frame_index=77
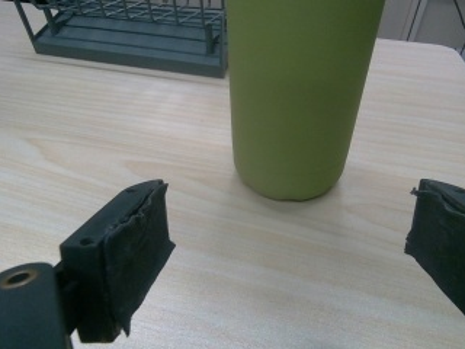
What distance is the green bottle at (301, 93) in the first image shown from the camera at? ~14.2 cm
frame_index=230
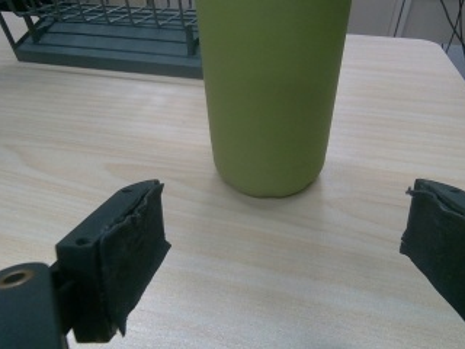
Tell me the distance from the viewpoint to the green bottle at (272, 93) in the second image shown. ~14.5 cm
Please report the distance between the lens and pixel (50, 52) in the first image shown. ~37.3 cm
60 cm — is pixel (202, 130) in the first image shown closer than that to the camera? yep
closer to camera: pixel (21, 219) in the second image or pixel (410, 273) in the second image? pixel (410, 273) in the second image
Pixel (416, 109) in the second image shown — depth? ~26.5 cm
